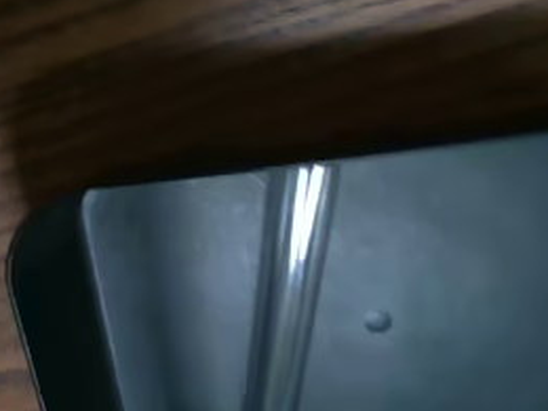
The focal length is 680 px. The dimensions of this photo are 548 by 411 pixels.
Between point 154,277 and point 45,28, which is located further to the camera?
point 154,277

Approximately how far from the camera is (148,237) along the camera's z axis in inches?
7.33

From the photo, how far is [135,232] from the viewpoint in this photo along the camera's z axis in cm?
18.6

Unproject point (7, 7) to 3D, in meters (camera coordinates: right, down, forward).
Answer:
(-0.066, -0.049, 0.166)

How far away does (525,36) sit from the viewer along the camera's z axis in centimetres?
18.6

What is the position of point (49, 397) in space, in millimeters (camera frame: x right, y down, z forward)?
(-53, 46, 157)

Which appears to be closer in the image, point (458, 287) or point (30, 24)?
point (30, 24)

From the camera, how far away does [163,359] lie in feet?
0.645

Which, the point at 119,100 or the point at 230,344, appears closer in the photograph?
the point at 119,100

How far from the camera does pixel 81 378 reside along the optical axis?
0.175m

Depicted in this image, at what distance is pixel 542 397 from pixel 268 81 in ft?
0.436

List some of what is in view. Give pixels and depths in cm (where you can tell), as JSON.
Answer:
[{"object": "black tray", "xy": [496, 256], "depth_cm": 20.3}, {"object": "glass test tube", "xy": [289, 306]}]

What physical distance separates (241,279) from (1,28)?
0.091m

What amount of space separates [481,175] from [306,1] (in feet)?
0.225

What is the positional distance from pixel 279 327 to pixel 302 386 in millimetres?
23

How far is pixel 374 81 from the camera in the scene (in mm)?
184

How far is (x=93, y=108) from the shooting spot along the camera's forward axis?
177mm

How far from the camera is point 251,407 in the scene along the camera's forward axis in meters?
0.204
